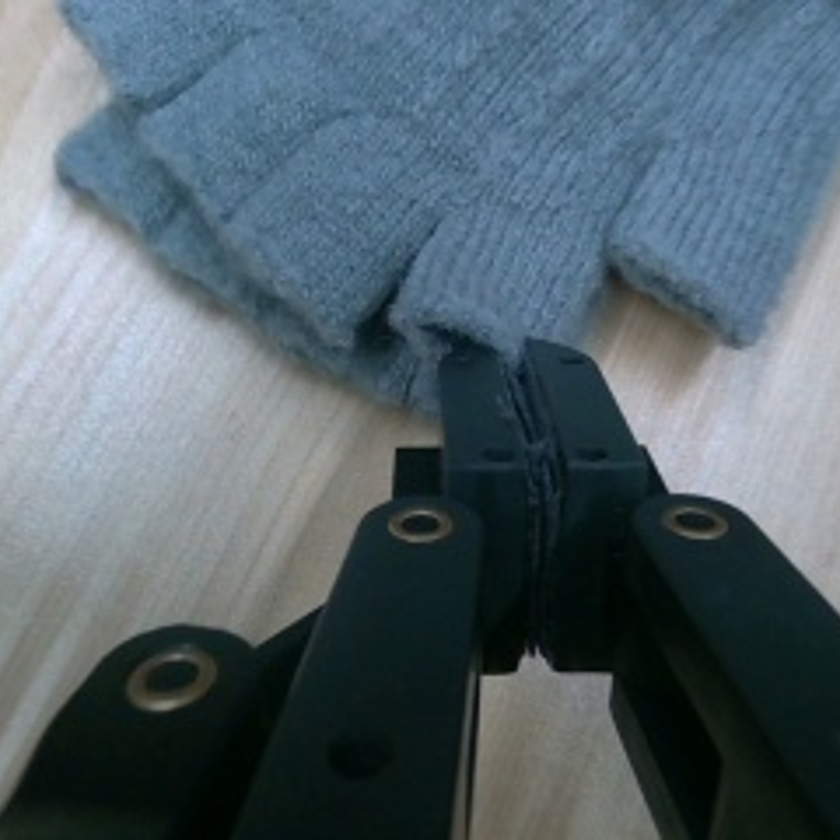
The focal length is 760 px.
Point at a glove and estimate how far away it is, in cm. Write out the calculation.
Location: (488, 159)
Opposite edges: (99, 204), (820, 204)
Apparent span = 820 - 99 = 721 px
Real span ~ 11.9 cm
Distance = focal length * real span / apparent span = 760 * 11.9 / 721 = 12.5 cm
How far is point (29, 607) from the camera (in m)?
0.111
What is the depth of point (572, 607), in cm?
8.2
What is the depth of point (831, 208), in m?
0.139
